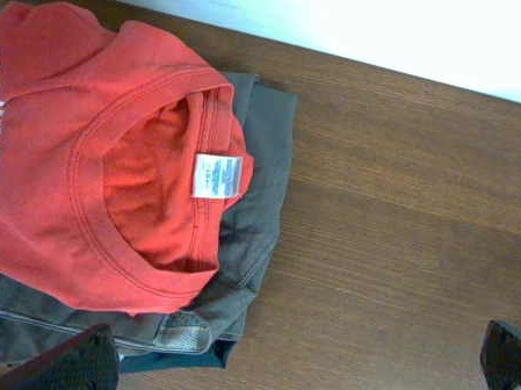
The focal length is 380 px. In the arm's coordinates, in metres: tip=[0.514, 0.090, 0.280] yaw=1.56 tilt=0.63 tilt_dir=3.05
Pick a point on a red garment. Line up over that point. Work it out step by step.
Red garment: pixel (99, 106)
Where the gripper would land: (284, 293)
Offset right in the image ≈ -0.145 m
Offset up in the image ≈ 0.142 m
Image right, in the arm's axes = (cos(yaw), sin(yaw)) = (cos(1.56), sin(1.56)) = (0.011, 1.000)
Image up, in the arm's axes = (-sin(yaw), cos(yaw)) = (-1.000, 0.011)
Move = offset right × image right + offset up × image up = -0.145 × (0.011, 1.000) + 0.142 × (-1.000, 0.011) = (-0.144, -0.143) m
Goal = tip + move = (0.514, 0.090) + (-0.144, -0.143) = (0.370, -0.053) m
Length of the move = √((-0.144)² + (-0.143)²) = 0.203 m
Lined up to begin with (within 0.02 m)? 0.203 ≥ 0.02, so no
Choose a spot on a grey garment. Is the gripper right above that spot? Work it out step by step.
Grey garment: pixel (12, 315)
Where the gripper would land: (284, 293)
Offset right in the image ≈ -0.212 m
Offset up in the image ≈ -0.015 m
Image right, in the arm's axes = (cos(yaw), sin(yaw)) = (cos(1.56), sin(1.56)) = (0.011, 1.000)
Image up, in the arm's axes = (-sin(yaw), cos(yaw)) = (-1.000, 0.011)
Move = offset right × image right + offset up × image up = -0.212 × (0.011, 1.000) + (-0.015) × (-1.000, 0.011) = (0.013, -0.212) m
Goal = tip + move = (0.514, 0.090) + (0.013, -0.212) = (0.527, -0.122) m
Length of the move = √(0.013² + (-0.212)²) = 0.212 m
Lined up (within 0.02 m)? 0.212 ≥ 0.02, so no
